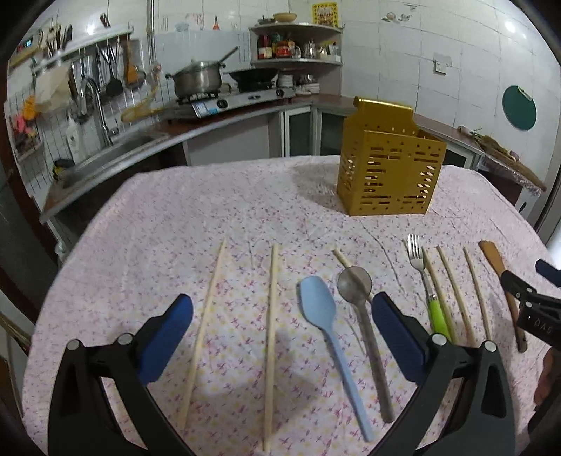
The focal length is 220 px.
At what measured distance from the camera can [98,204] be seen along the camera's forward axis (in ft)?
1.91

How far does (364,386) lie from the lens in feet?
0.45

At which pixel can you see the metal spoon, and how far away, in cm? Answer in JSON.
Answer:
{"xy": [358, 291], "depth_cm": 20.6}

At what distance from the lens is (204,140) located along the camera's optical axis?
2.767ft

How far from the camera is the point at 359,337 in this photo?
17.1 centimetres

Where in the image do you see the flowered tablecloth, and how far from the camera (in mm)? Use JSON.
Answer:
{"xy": [175, 225], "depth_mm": 294}

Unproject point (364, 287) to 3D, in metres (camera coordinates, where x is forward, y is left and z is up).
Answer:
(0.208, -0.088, -0.060)

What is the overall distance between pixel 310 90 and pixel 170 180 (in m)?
1.64

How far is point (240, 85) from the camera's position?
42.65 inches

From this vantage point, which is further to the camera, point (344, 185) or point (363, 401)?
point (344, 185)

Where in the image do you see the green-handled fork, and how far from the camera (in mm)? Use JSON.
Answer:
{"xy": [426, 284], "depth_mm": 206}

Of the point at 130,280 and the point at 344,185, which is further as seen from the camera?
the point at 344,185

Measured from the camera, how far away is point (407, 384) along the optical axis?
0.13 m

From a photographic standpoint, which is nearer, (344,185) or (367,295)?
(367,295)

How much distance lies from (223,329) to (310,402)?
0.10 m

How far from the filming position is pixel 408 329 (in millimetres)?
68

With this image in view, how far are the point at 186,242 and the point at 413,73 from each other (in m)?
1.80

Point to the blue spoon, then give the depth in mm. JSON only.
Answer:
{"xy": [324, 328], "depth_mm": 181}

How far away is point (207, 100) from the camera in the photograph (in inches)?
31.30

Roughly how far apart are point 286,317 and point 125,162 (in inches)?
27.74

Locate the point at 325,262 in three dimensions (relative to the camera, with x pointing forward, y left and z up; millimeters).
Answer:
(242, -52, -37)
